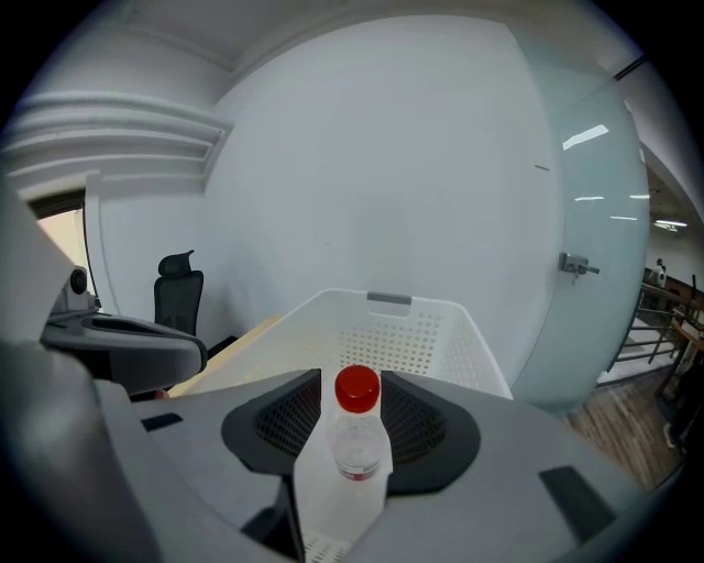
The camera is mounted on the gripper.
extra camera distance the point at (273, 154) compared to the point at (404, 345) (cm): 49.1
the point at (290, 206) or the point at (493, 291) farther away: point at (290, 206)
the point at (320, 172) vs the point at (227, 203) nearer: point at (320, 172)
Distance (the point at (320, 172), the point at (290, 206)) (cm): 25.4
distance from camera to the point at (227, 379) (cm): 14.3
